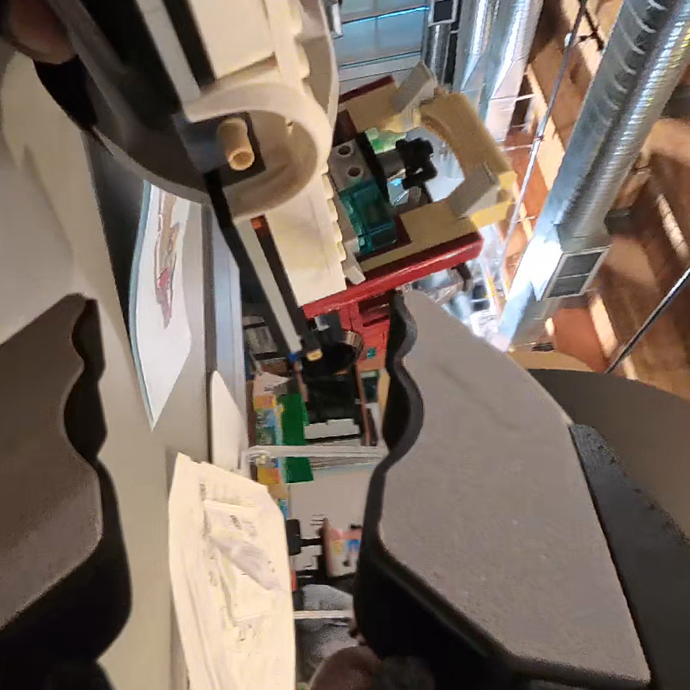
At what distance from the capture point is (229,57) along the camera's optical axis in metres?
0.09

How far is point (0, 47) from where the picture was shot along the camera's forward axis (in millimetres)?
211

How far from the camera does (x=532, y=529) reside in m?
0.08

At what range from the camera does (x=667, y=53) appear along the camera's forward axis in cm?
323.8

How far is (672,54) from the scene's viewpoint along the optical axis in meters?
3.24

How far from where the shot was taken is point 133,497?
0.964ft

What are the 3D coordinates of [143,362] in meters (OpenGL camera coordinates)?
(-0.111, -0.010, -0.325)

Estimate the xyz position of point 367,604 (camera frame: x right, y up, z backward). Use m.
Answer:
(0.002, -0.031, -0.078)

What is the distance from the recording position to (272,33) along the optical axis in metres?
0.09

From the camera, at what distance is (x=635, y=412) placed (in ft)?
2.30

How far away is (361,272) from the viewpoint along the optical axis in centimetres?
16.0
